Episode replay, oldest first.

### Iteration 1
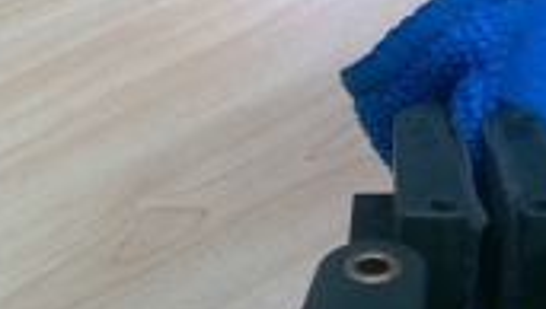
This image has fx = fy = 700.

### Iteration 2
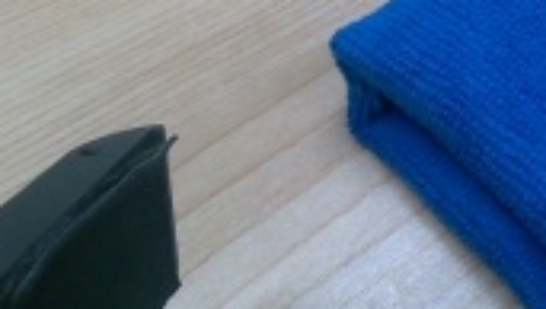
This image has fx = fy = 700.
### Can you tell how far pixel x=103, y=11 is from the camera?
17.6 centimetres

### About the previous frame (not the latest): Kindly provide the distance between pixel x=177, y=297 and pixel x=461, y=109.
13.8 centimetres

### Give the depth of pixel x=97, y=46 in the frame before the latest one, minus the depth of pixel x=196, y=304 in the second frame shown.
14.0 centimetres

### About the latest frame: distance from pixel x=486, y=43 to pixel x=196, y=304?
7.4 centimetres

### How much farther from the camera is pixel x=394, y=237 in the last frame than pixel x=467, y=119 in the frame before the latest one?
3.7 centimetres

